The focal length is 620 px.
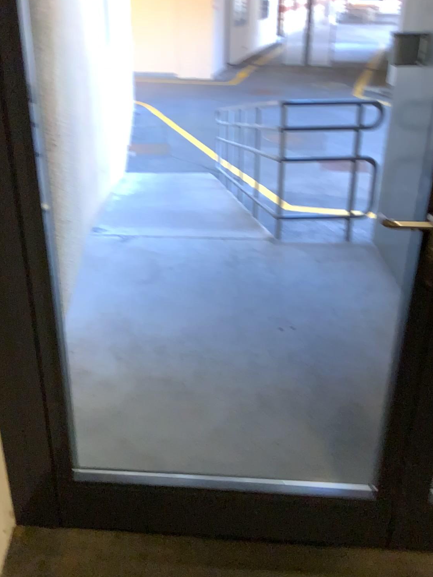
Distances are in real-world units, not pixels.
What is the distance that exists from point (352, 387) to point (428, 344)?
101 cm

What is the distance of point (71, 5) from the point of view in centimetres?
248

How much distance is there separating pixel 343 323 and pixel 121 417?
1.23 meters

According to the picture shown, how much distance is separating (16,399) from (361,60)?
2.76 m

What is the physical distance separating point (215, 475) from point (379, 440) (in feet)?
1.88

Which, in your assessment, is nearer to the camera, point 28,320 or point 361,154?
point 28,320

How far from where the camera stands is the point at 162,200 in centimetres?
382

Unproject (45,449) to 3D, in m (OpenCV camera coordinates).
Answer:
(-0.50, 0.47, 1.81)

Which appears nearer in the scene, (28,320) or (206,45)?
(28,320)

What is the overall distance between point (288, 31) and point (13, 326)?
2569mm

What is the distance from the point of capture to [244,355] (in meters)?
2.82

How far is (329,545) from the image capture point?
1889 millimetres

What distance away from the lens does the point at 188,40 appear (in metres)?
2.91

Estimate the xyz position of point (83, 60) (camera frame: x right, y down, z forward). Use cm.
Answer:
(-55, -94, 254)

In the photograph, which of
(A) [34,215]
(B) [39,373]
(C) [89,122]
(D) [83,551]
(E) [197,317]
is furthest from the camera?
(E) [197,317]

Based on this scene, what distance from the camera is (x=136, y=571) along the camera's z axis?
1.78 meters

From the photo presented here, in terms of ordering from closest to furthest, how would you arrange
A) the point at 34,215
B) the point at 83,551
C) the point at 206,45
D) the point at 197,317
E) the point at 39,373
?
1. the point at 34,215
2. the point at 39,373
3. the point at 83,551
4. the point at 206,45
5. the point at 197,317

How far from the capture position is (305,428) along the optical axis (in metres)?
2.36

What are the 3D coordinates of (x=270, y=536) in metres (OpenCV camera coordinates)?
(0.16, 0.75, 1.90)

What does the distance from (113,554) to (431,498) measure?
0.95 meters

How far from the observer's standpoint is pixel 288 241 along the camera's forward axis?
396 cm

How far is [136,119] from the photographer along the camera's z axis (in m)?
3.63

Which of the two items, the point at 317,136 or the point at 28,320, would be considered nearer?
the point at 28,320
